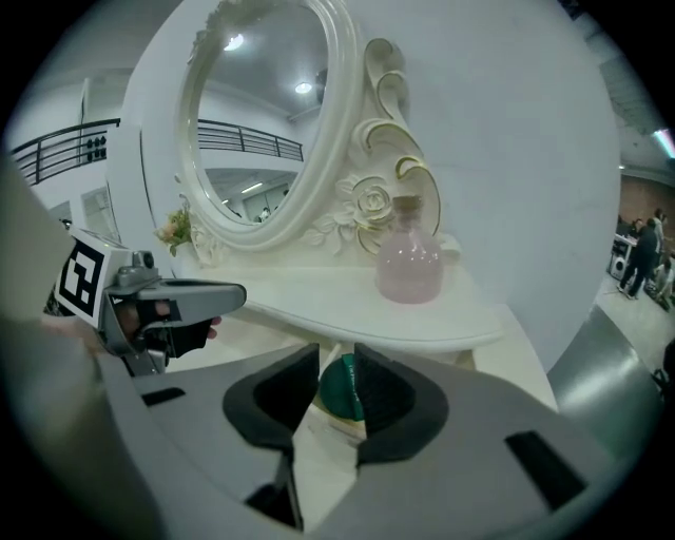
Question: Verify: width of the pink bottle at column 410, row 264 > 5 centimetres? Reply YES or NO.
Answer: YES

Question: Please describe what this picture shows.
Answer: The picture shows a wide-angle view from a gripper facing a white vanity table with decorative carving, with another gripper device at the left and people in the background at the right.

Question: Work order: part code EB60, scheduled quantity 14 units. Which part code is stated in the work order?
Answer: EB60

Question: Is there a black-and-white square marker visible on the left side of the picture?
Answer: Yes, a black-and-white square marker is visible on the left side.

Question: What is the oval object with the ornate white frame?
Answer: A mirror

